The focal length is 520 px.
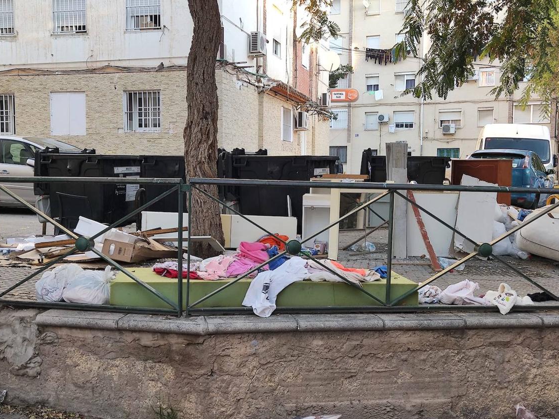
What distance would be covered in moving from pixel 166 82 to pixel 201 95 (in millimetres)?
10576

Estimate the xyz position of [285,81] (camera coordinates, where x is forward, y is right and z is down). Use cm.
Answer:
(2088, 23, -511)

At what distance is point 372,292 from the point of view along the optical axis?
12.7 feet

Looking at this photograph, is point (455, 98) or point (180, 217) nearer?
point (180, 217)

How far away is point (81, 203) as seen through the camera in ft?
25.2

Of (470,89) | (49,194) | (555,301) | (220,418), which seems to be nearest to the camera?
(220,418)

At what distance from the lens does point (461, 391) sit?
379 centimetres

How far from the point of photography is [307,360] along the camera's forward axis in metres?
3.61

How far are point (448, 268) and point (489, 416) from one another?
1.12 metres

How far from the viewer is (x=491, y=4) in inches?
300

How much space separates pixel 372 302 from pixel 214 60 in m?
3.08

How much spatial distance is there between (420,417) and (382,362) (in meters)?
0.49

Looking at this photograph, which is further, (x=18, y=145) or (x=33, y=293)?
(x=18, y=145)

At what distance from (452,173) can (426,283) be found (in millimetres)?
6902

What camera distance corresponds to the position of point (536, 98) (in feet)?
105

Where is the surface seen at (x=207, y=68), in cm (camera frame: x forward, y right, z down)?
(543, -74, -146)

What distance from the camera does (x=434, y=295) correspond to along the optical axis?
164 inches

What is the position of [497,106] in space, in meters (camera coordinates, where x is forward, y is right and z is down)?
(32.67, 13.59, -6.42)

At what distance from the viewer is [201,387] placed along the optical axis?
3.56 meters

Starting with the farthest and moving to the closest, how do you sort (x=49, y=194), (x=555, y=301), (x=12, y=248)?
1. (x=49, y=194)
2. (x=12, y=248)
3. (x=555, y=301)

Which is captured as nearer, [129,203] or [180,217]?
[180,217]

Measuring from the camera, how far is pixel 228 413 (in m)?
3.59

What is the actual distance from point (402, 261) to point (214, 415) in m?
3.40
